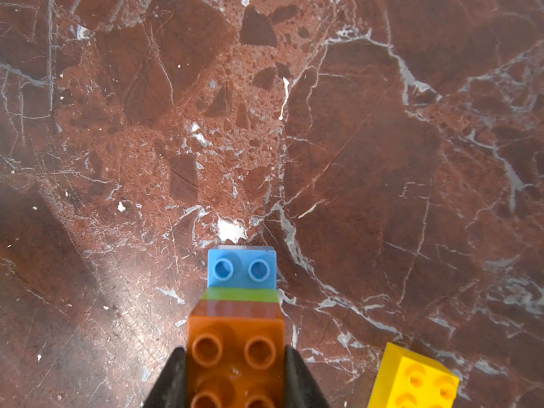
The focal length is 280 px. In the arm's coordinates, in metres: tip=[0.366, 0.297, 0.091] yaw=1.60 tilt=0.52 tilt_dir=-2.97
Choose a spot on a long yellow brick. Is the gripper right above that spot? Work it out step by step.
Long yellow brick: at (407, 401)
Where the gripper would land: (235, 359)
Offset right in the image ~ 0.089 m
Offset up in the image ~ -0.047 m
Image right, in the arm's axes = (cos(yaw), sin(yaw)) = (cos(1.60), sin(1.60)) = (-0.029, 1.000)
Image up, in the arm's axes = (-sin(yaw), cos(yaw)) = (-1.000, -0.029)
Move = offset right * image right + offset up * image up = 0.089 * (-0.029, 1.000) + (-0.047) * (-1.000, -0.029) = (0.044, 0.090) m
Goal = tip + move = (0.366, 0.297) + (0.044, 0.090) = (0.410, 0.387) m
Length of the move = sqrt(0.044**2 + 0.090**2) = 0.100 m
Lined up (within 0.02 m)? 0.100 >= 0.02, so no
